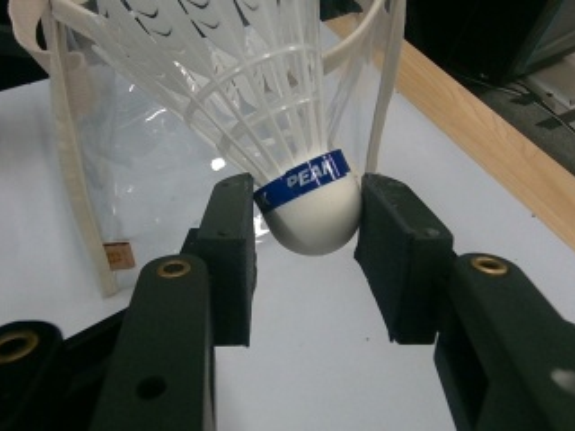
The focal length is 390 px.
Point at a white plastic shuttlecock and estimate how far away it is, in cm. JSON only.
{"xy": [223, 58], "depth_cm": 9.6}
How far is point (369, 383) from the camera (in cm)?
27.5
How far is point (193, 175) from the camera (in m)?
0.380
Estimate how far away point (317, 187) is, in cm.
9.9
